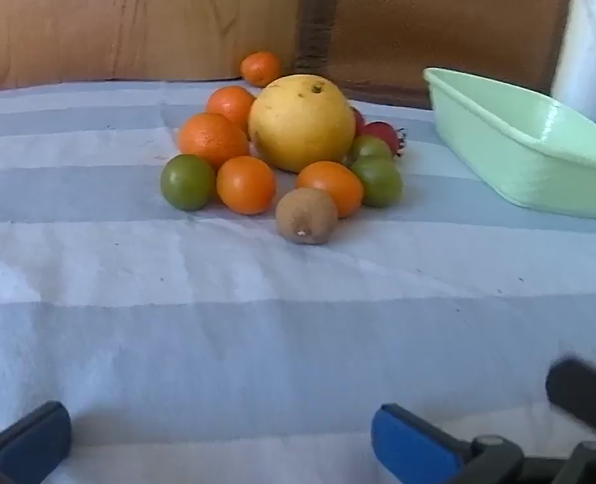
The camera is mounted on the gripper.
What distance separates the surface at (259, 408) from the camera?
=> I'd say 15.8 cm.
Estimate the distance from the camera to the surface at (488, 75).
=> Approximately 55.9 cm.
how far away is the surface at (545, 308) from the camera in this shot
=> Depth: 22.6 cm.
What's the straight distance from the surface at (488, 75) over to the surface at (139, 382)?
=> Estimated: 56.9 cm.
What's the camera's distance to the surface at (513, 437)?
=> It's 16.1 cm away.
